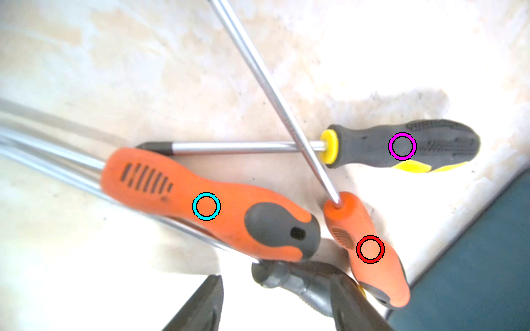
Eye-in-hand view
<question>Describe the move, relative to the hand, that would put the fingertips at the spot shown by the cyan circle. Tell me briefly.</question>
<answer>22 millimeters to the left, 50 millimeters up and 10 millimeters back.</answer>
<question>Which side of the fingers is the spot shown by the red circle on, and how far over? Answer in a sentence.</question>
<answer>It comes to 52 millimeters to the right.</answer>
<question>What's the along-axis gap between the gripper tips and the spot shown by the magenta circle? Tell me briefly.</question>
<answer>14 millimeters along the approach axis.</answer>
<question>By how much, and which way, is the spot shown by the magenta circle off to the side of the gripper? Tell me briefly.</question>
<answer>Probably 57 millimeters to the right.</answer>
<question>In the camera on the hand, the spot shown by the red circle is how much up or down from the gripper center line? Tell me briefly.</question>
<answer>12 millimeters up relative to the gripper axis.</answer>
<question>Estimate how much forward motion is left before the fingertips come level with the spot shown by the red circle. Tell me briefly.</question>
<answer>About 8 millimeters, forward only.</answer>
